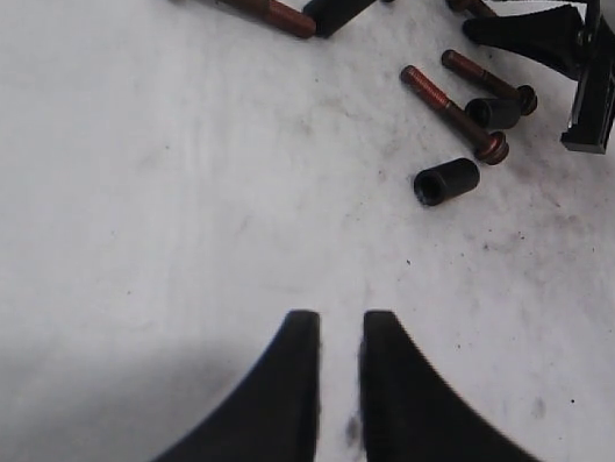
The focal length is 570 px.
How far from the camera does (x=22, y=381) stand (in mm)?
149

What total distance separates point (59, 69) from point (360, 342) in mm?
140

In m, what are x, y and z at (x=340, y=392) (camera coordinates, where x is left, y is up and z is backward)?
(-0.012, -0.058, -0.209)

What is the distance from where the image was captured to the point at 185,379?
17.5cm

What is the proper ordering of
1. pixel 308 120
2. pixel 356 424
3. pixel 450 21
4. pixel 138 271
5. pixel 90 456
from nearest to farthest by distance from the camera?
pixel 90 456 < pixel 138 271 < pixel 356 424 < pixel 308 120 < pixel 450 21

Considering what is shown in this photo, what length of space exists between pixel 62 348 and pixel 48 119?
2.57 inches

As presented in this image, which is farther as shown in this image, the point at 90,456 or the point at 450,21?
the point at 450,21

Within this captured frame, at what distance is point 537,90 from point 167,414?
330mm

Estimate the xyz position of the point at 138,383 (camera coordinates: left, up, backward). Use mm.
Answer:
(47, -42, -166)

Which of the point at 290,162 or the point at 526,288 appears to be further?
the point at 526,288

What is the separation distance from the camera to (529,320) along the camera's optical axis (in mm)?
300

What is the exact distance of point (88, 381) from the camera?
0.158 m

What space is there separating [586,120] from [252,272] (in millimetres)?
195

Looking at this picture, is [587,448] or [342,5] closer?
[342,5]

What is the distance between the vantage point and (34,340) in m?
0.153

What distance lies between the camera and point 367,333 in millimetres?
104

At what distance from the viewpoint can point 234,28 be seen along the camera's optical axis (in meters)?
0.225

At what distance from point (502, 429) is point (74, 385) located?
7.40 inches

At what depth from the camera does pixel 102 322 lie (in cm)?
16.4

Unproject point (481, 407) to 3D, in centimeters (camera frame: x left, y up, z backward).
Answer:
(-7.7, -7.8, -25.6)

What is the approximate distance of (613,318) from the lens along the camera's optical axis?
360 mm

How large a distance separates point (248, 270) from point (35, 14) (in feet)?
0.337

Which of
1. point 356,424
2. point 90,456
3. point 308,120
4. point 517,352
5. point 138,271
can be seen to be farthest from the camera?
point 517,352
